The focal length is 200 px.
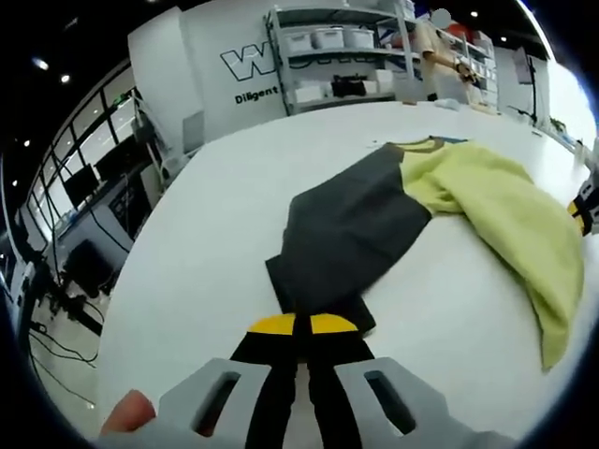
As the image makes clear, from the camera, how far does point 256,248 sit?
191mm

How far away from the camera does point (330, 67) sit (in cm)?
197.0

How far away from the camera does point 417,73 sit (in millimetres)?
2051

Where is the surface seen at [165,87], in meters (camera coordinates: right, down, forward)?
(-1.499, -1.484, 1.362)

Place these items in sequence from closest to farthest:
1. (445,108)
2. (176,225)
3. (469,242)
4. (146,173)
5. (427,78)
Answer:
1. (469,242)
2. (176,225)
3. (445,108)
4. (427,78)
5. (146,173)

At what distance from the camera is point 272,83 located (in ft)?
6.396

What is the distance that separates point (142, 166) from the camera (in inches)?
60.12

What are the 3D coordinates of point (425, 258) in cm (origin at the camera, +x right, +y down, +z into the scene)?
(10.0, 2.8, 13.9)

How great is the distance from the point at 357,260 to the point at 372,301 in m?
0.032

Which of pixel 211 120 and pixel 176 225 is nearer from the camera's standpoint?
pixel 176 225

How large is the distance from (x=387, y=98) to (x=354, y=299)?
2.653m

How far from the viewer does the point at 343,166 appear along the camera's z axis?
29.3 centimetres

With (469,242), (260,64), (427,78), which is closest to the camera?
(469,242)

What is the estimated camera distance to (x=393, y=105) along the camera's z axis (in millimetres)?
751

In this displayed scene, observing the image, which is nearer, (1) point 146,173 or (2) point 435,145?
(2) point 435,145

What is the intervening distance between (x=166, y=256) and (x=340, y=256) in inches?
8.55

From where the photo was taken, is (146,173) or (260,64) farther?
(260,64)

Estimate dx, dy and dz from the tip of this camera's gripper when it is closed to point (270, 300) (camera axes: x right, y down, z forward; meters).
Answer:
(-0.022, 0.008, 0.019)

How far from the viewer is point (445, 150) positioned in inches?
9.55

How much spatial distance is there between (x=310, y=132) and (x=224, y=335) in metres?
0.504

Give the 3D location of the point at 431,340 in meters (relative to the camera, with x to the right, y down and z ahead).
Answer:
(0.082, 0.073, 0.091)

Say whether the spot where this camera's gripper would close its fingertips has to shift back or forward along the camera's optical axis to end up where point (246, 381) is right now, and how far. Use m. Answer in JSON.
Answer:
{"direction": "back", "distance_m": 0.075}

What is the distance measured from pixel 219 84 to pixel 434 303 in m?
2.624

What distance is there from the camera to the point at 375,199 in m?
0.187

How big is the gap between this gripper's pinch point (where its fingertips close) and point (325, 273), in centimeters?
2.5

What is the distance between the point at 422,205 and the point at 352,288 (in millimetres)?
118

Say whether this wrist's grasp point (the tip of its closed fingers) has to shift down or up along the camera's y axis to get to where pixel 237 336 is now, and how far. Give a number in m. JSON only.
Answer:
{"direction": "down", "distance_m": 0.031}
